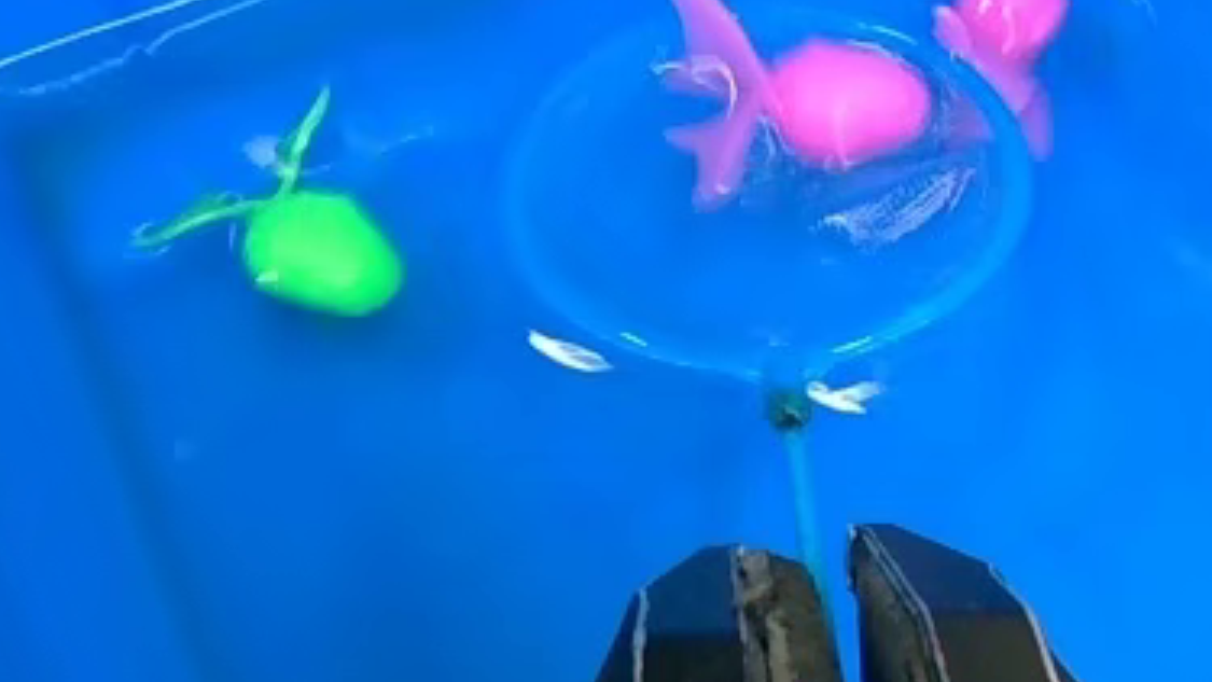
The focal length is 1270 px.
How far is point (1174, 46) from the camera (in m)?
0.19
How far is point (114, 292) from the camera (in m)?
0.17
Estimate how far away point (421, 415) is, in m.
0.17
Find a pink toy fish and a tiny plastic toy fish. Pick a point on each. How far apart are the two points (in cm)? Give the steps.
Pink toy fish: pixel (841, 101), depth ≈ 17.4 cm
Tiny plastic toy fish: pixel (315, 253), depth ≈ 16.2 cm
Difference in the image plane ≈ 7.2 cm
Depth difference = 17.4 - 16.2 = 1.2 cm
Straight-line distance = sqrt(difference in the image plane^2 + depth difference^2) = sqrt(7.2^2 + 1.2^2) = 7.3 cm
